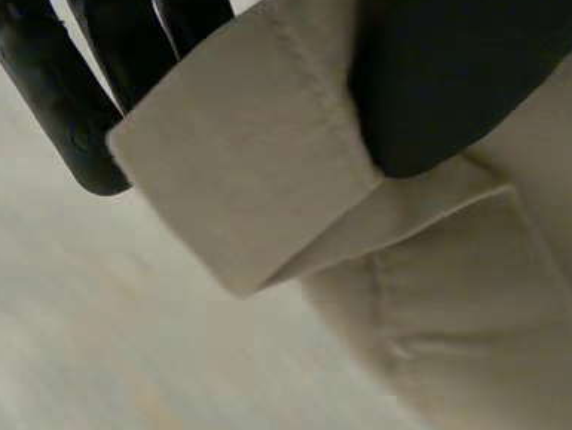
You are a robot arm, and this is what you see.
the point at (189, 375) z distance from camera: 20 inches
3D dist the point at (106, 353) to the point at (250, 427): 6 inches
the point at (67, 203) z-depth: 23 inches
the point at (106, 353) depth estimate: 21 inches
sensor-to-point at (199, 283) distance: 21 inches
depth of the point at (158, 384): 21 inches
the point at (138, 229)–the point at (67, 203) distance: 4 inches
spatial distance the point at (199, 283) to the point at (189, 375): 3 inches
